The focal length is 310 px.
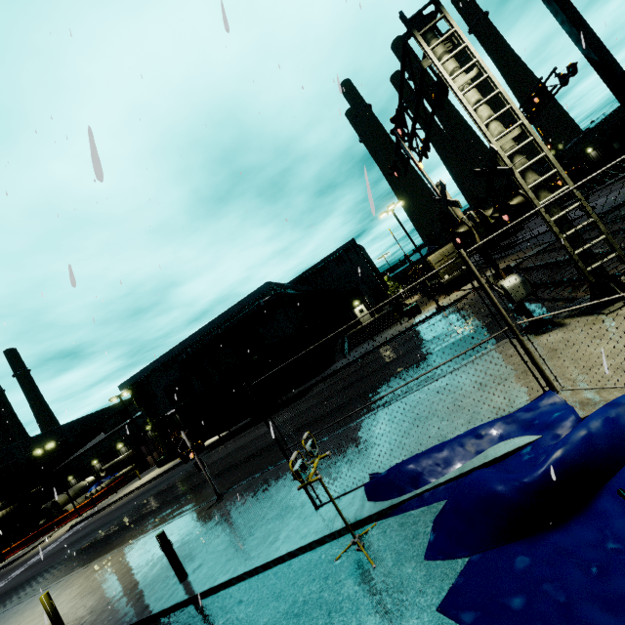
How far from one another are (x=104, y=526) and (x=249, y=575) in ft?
77.4

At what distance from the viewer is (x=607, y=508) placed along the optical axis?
3.33m

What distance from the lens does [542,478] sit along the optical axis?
3621 mm

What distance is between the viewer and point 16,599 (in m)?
17.2

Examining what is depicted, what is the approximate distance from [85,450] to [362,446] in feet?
195

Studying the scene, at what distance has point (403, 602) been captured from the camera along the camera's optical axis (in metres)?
3.79

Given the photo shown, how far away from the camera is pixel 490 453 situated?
5.15 metres

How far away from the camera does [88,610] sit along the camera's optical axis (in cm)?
888

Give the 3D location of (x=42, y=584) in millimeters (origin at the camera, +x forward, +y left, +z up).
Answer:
(16750, 14473, -14578)

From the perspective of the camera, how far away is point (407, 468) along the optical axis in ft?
18.7

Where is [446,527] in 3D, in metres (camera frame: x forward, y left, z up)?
(4.19, -1.80, -2.89)

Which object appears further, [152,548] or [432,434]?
[152,548]

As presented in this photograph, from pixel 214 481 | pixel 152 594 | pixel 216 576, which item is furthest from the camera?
pixel 214 481

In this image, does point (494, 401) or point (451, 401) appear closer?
point (494, 401)

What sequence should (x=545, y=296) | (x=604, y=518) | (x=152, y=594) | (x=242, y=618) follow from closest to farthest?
(x=604, y=518), (x=242, y=618), (x=152, y=594), (x=545, y=296)

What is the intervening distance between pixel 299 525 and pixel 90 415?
77.1 meters

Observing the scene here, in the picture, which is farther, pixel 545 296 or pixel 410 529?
pixel 545 296

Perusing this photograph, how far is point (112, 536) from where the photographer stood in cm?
1772

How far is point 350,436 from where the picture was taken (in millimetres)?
9758

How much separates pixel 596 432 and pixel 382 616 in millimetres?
3434

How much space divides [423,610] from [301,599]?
84.7 inches

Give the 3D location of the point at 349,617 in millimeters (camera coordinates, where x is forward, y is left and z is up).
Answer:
(4023, -471, -3929)

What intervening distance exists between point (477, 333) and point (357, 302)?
1227 inches
